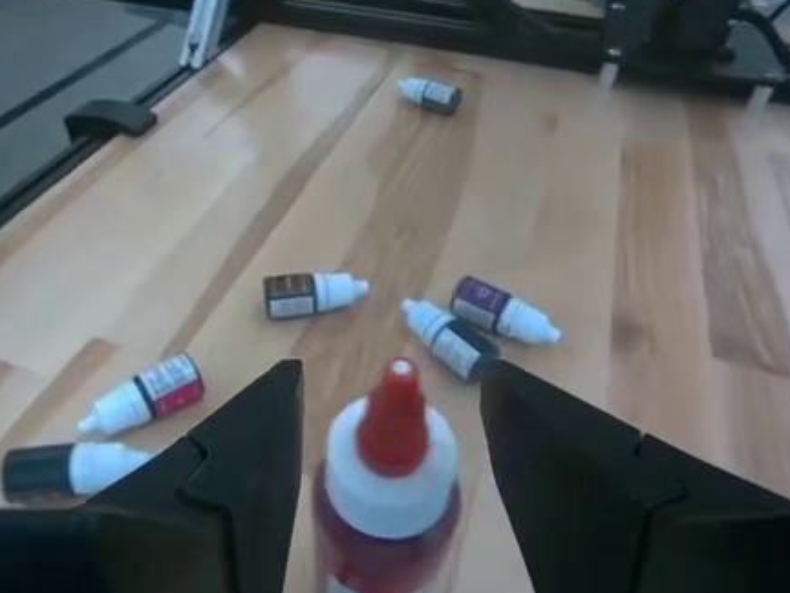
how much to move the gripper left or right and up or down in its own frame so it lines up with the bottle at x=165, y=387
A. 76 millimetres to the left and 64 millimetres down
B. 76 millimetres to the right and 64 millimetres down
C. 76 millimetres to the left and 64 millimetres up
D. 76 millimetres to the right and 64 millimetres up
A

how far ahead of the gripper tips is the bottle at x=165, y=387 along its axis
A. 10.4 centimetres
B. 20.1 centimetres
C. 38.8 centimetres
A

